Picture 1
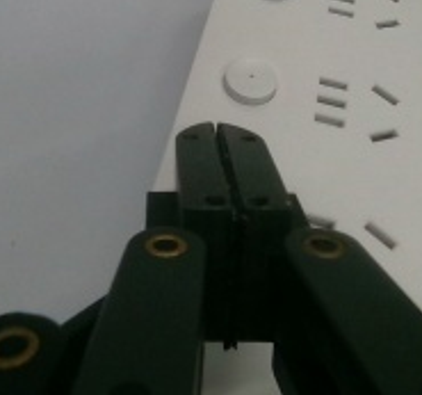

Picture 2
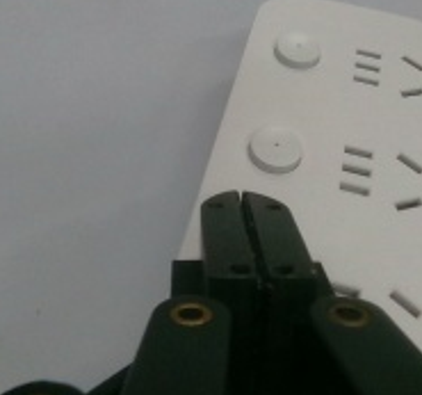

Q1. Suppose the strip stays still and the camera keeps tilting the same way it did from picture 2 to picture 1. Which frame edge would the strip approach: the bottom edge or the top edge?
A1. the top edge

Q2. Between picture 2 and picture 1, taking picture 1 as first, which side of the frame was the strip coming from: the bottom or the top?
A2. the top

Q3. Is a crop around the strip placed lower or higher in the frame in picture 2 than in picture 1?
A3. lower

